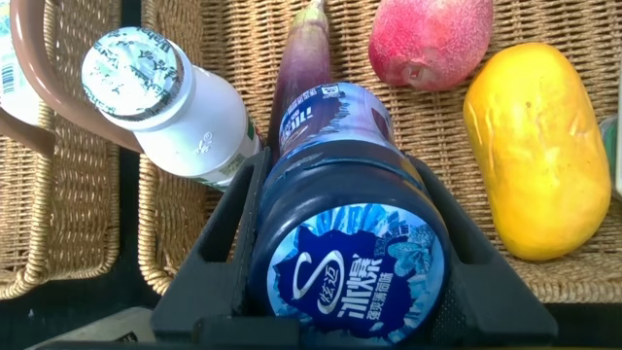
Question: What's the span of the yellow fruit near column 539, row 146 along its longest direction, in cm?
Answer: 11.5

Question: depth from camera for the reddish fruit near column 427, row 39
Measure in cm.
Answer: 16.4

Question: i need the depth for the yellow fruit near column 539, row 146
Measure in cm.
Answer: 15.9

